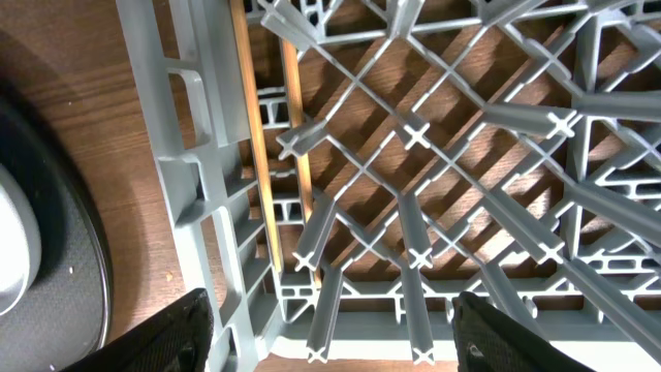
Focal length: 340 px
<question>Checking: how far is the grey rack at [197, 155] from my camera right now? A rough figure will do.</question>
<answer>~16 cm.</answer>
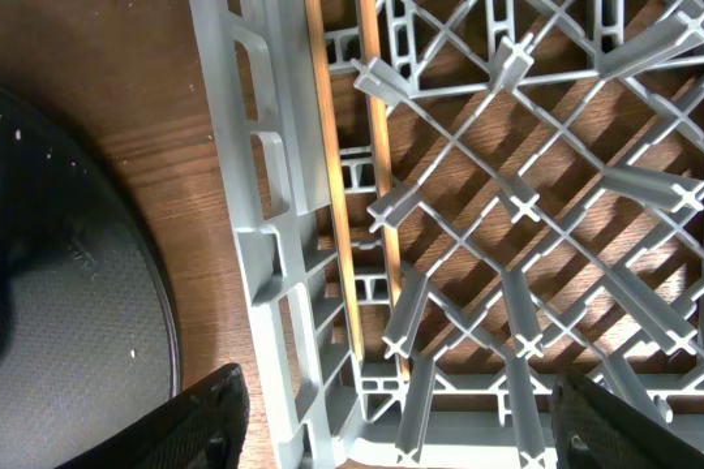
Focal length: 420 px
<question>Checking: how far is the dishwasher rack at [527, 207] from my camera right now? A rough figure will do.</question>
<answer>~15 cm.</answer>
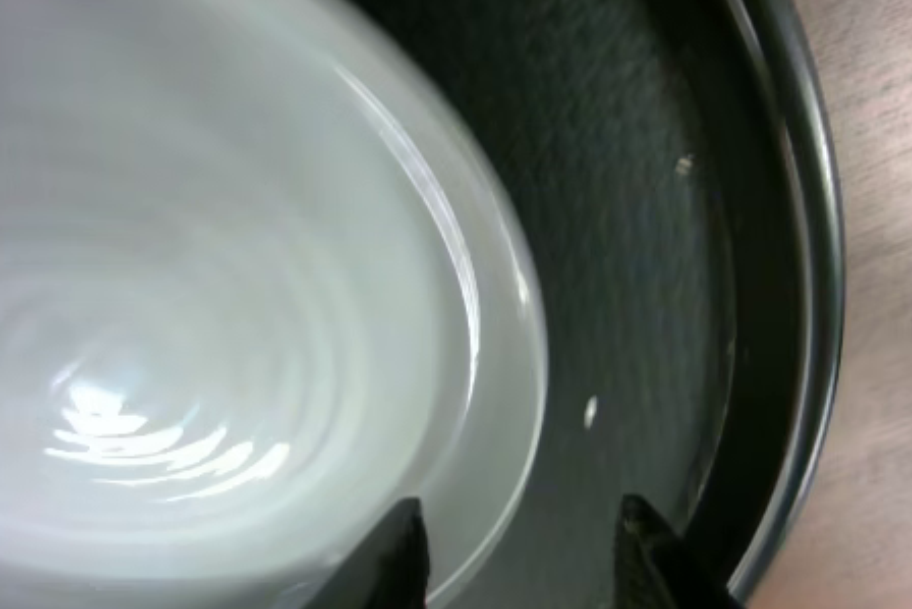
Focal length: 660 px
<question>Checking: how far is the pale green-white plate at [141, 278] from my camera right now? A rough figure will do.</question>
<answer>~13 cm.</answer>
